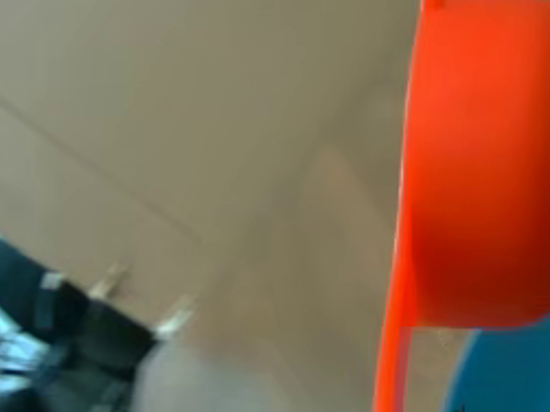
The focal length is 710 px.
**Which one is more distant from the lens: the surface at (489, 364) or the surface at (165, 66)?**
surface at (165, 66)

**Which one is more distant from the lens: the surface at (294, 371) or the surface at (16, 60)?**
surface at (16, 60)

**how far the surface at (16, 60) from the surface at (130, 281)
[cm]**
33.0

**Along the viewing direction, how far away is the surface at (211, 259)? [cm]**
106.4

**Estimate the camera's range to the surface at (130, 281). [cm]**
107.2

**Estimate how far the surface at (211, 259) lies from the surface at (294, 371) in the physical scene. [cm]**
45.5

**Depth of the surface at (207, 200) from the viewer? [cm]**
103.4

